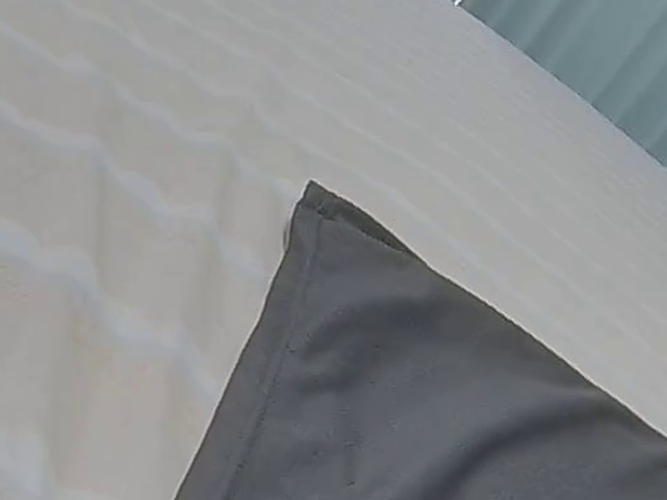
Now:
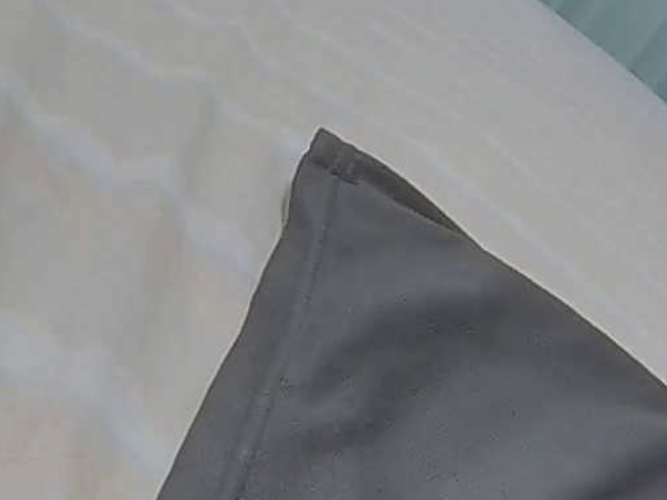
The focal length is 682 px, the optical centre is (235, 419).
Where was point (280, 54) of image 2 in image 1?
[281, 116]
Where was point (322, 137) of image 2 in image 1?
[311, 187]
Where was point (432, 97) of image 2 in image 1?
[402, 145]
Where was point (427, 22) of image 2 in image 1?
[402, 76]
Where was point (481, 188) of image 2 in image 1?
[437, 219]
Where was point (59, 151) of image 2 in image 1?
[135, 197]
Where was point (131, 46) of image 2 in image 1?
[173, 115]
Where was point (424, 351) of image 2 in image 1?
[384, 334]
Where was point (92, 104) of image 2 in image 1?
[152, 162]
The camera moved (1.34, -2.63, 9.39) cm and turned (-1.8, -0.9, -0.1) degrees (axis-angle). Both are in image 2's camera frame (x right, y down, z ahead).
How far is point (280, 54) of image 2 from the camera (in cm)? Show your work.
In image 1: (281, 116)
Lens distortion: too large to triangulate
Depth: about 31.1 cm
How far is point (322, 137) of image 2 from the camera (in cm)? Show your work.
In image 1: (311, 187)
Lens distortion: too large to triangulate
Depth: about 24.5 cm
